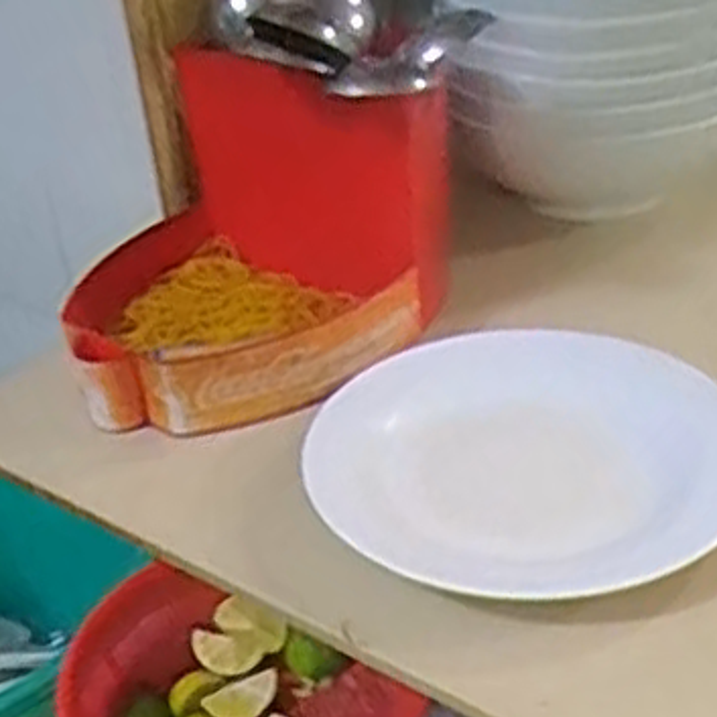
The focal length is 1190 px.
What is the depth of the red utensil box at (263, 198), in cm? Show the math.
Edges: (67, 295), (445, 295)
Physical size: about 19.7 cm
Size in pixels = 445 - 67 = 378 px
Depth = focal length * physical size / size in pixels = 1190 * 19.7 / 378 = 62.0 cm
